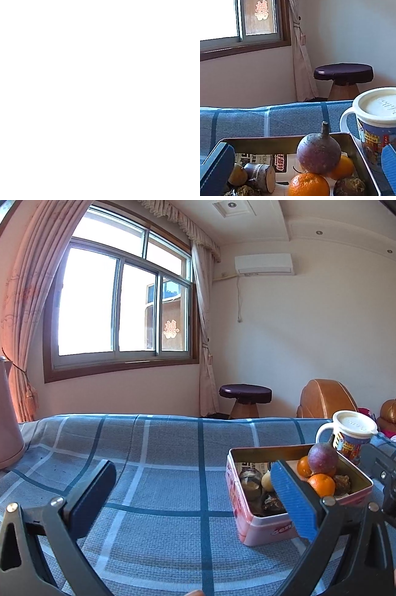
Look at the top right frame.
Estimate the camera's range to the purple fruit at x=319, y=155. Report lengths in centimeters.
21.9 cm

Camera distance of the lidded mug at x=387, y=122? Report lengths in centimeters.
21.9 cm

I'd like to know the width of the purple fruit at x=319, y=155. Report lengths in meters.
0.050 m

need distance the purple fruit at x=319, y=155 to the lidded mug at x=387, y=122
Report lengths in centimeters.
8.5 cm

